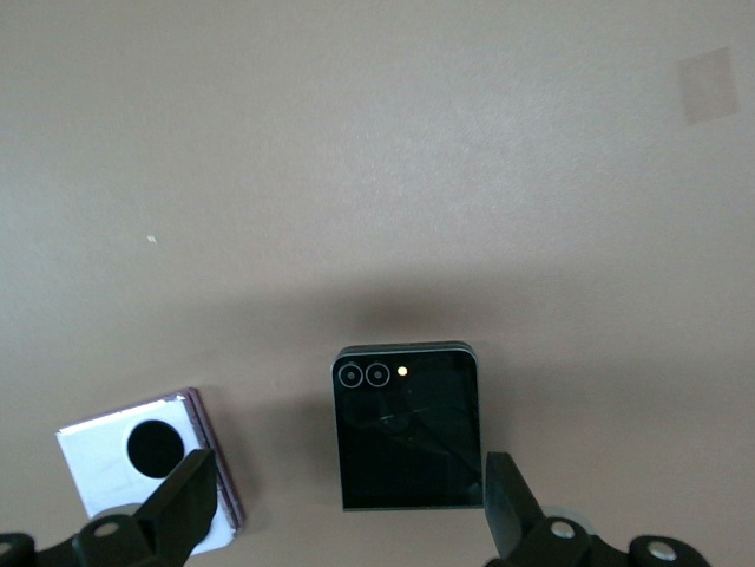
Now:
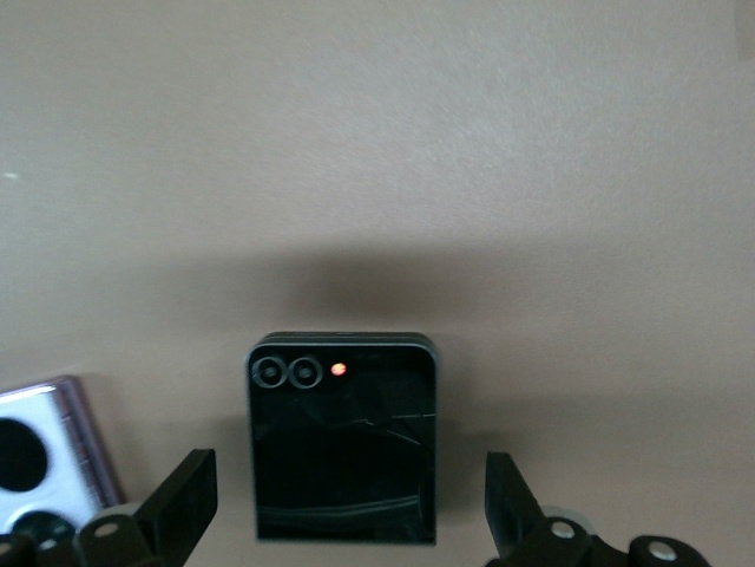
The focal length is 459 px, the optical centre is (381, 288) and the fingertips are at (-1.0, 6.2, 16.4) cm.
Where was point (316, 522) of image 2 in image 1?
[390, 492]
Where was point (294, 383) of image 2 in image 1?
[370, 383]
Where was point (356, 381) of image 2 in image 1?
[415, 379]
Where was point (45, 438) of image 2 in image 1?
[181, 435]
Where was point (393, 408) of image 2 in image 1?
[443, 399]
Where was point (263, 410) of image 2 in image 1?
[345, 405]
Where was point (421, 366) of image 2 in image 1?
[464, 366]
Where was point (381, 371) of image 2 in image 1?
[434, 371]
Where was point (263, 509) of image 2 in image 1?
[347, 484]
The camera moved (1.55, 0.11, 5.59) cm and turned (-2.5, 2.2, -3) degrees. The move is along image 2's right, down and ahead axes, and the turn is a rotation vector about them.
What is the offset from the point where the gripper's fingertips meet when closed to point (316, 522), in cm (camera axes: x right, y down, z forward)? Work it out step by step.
Same point in image 1: (390, 492)
Lens distortion: small
With the camera's turn undone = (390, 492) rotated by (2.5, -2.2, 3) degrees = (362, 468)
Shift in y = 468 - 522 = -54 px
Pixels from centre = 468 - 288 = 180 px
Depth = (focal length * move down - pixels from centre * move ahead) / shift = (459 * 0.11 - 180 * 5.59) / (-54) = (50.49 - 1006.2) / (-54) = -955.71 / (-54) = 17.7 cm
Right of the camera = (x - centre x) * depth / focal length = (316 - 381) * 17.7 / 459 = -2.5 cm
Down from the camera = (y - centre y) * depth / focal length = (522 - 288) * 17.7 / 459 = 9.0 cm
Offset = (right, down, depth) - fingertips = (-2.5, 9.0, 17.7) - (-1.0, 6.2, 16.4) = (-1.5, 2.8, 1.3) cm
Would closing now pinch that exact spot? no
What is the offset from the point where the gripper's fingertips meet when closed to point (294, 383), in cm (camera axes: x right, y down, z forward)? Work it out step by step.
Same point in image 1: (370, 383)
Lens distortion: small
With the camera's turn undone = (370, 383) rotated by (2.5, -2.2, 3) degrees = (348, 361)
Shift in x = 348 - 294 = 54 px
Pixels from centre = 348 - 381 = -33 px
Depth = (focal length * move right - pixels from centre * move ahead) / shift = (459 * 1.55 - (-33) * 5.59) / 54 = (711.45 - (-184.47)) / 54 = 895.92 / 54 = 16.6 cm
Right of the camera = (x - centre x) * depth / focal length = (294 - 381) * 16.6 / 459 = -3.1 cm
Down from the camera = (y - centre y) * depth / focal length = (383 - 288) * 16.6 / 459 = 3.4 cm
Offset = (right, down, depth) - fingertips = (-3.1, 3.4, 16.6) - (-1.0, 6.2, 16.4) = (-2.1, -2.8, 0.2) cm
Would closing now pinch that exact spot? no
